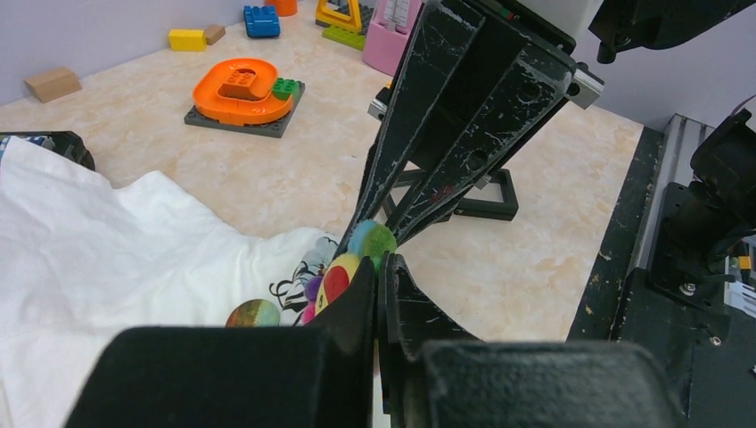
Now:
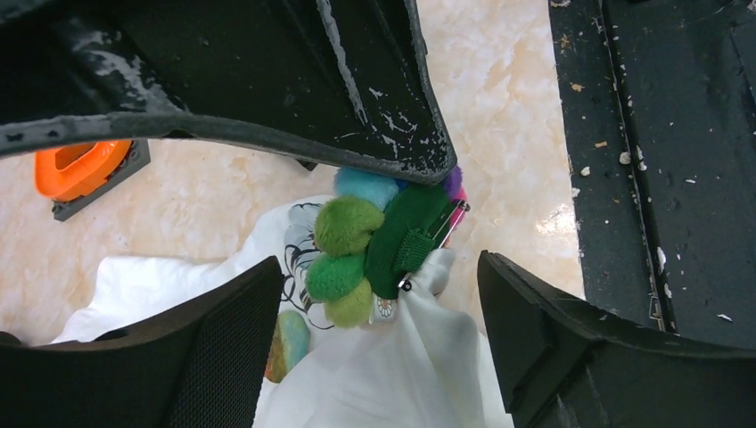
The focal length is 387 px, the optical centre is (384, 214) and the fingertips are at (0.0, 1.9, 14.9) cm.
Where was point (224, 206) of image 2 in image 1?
[316, 204]
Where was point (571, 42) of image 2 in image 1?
[599, 282]
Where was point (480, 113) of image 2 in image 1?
[524, 279]
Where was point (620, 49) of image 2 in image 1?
[627, 307]
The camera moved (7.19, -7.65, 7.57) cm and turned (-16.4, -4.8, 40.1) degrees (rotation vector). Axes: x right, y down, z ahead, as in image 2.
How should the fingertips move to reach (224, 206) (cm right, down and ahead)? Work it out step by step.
Match in image 1: (316, 204)
Lens distortion: small
With the camera's turn undone = (316, 204) rotated by (16.4, 4.8, -40.1) degrees = (317, 136)
Parallax in x = 317 - 224 = 93 px
Pixels from centre = 317 - 384 = -67 px
Depth = (focal length · move right - pixels from centre · move ahead) / parallax = (387 · 7.19 - (-67) · 7.57) / 93 = (2782.53 - (-507.19)) / 93 = 3289.72 / 93 = 35.4 cm
Right of the camera = (x - centre x) · depth / focal length = (224 - 384) · 35.4 / 387 = -14.6 cm
Down from the camera = (y - centre y) · depth / focal length = (206 - 214) · 35.4 / 387 = -0.7 cm
From the fingertips = (right, down, depth) - fingertips = (-14.6, -0.7, 35.4) - (0.0, 1.9, 14.9) = (-14.6, -2.6, 20.5) cm
Would closing now pinch that exact spot? no
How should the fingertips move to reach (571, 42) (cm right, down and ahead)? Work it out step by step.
Match in image 1: (599, 282)
Lens distortion: small
With the camera's turn undone = (599, 282) rotated by (16.4, 4.8, -40.1) degrees = (606, -3)
Parallax in y = -3 - 42 = -45 px
Pixels from centre = -3 - 214 = -217 px
Depth = (focal length · move down - pixels from centre · move ahead) / parallax = (387 · (-7.65) - (-217) · 7.57) / (-45) = (-2960.55 - (-1642.69)) / (-45) = -1317.86 / (-45) = 29.3 cm
Right of the camera ≈ 14.4 cm
Down from the camera ≈ -13.2 cm
From the fingertips = (right, down, depth) - fingertips = (14.4, -13.2, 29.3) - (0.0, 1.9, 14.9) = (14.4, -15.1, 14.4) cm
Would closing now pinch that exact spot? no
